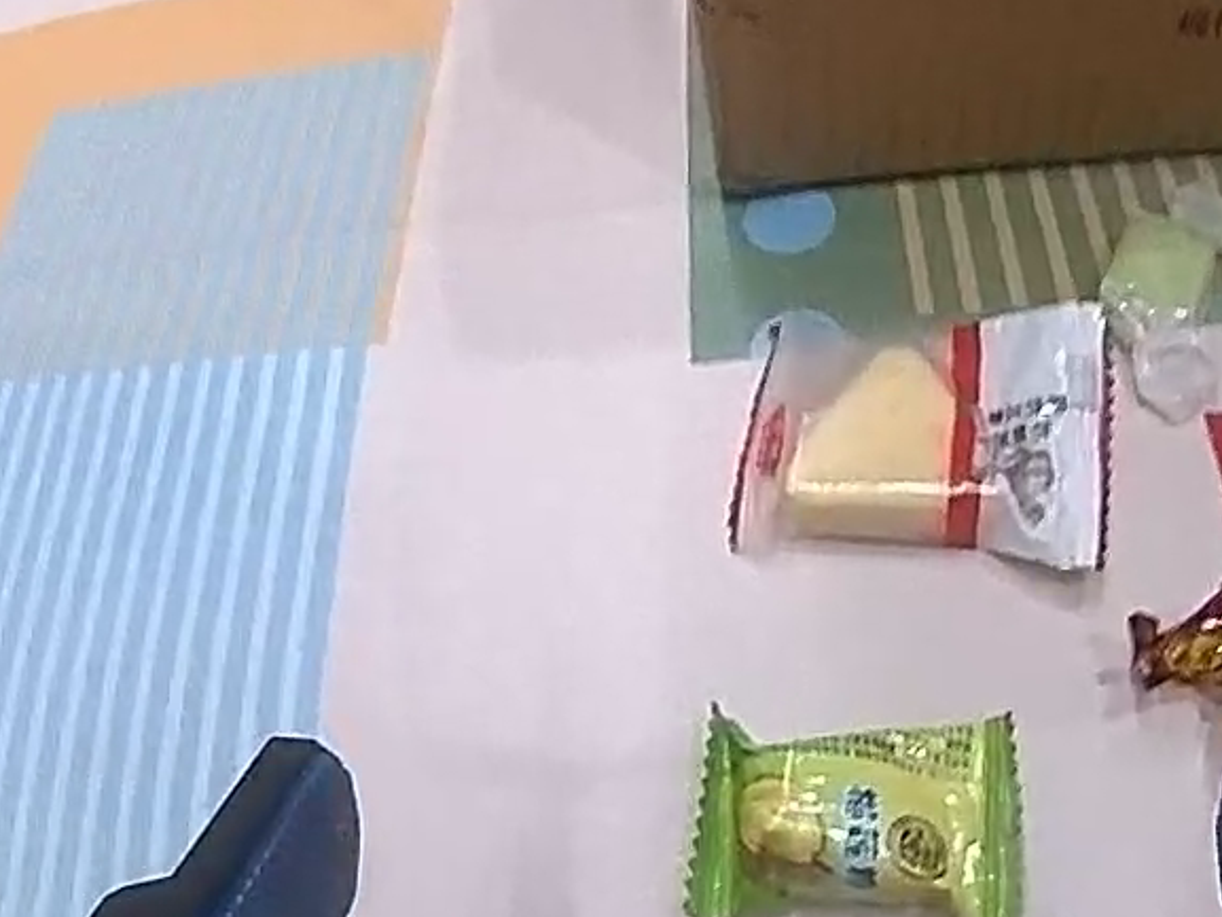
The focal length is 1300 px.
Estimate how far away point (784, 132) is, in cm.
22.9
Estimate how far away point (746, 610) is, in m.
0.196
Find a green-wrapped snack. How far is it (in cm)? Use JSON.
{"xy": [850, 829], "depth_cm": 16.1}
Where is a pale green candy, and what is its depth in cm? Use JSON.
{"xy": [1159, 261], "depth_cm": 21.7}
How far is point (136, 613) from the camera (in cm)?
20.0
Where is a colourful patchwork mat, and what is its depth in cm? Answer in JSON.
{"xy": [121, 238], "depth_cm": 25.2}
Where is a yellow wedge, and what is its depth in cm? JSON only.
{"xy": [924, 439], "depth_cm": 19.9}
